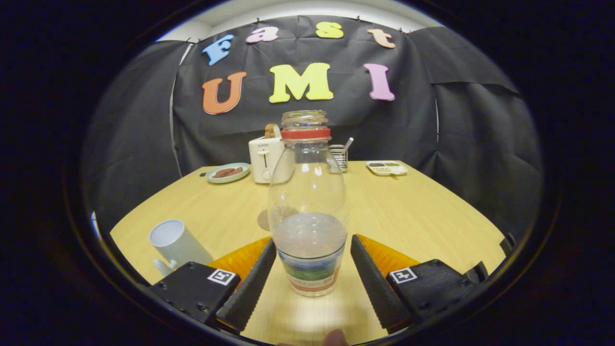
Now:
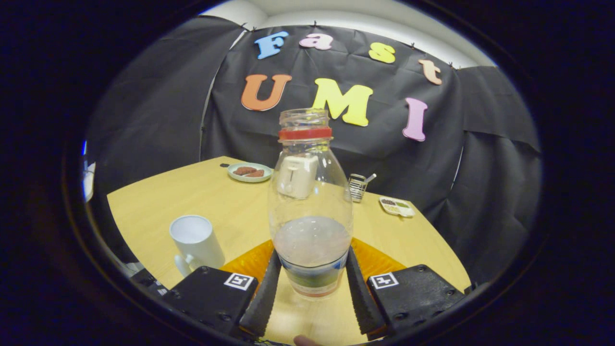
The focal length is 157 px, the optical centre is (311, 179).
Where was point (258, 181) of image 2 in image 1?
[237, 179]
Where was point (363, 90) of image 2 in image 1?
[319, 66]
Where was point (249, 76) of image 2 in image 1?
[204, 83]
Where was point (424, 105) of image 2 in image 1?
[385, 68]
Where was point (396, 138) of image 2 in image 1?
[366, 102]
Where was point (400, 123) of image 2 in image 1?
[365, 88]
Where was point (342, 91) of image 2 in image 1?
[299, 72]
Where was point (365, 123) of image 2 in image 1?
[330, 95]
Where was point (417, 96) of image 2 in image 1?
[374, 61]
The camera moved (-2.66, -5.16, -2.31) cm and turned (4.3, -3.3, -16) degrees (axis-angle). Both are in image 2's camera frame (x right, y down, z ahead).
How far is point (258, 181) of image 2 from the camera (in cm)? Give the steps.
In image 1: (237, 179)
Lens distortion: small
With the camera's turn undone = (237, 179) rotated by (-4.3, 3.3, 16) degrees = (249, 172)
Shift in x = 249 - 258 = -9 px, too small to triangulate
Depth by eye ~ 63.1 cm
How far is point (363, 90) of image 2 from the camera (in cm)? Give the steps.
In image 1: (319, 66)
Lens distortion: too large to triangulate
Depth by eye ~ 74.3 cm
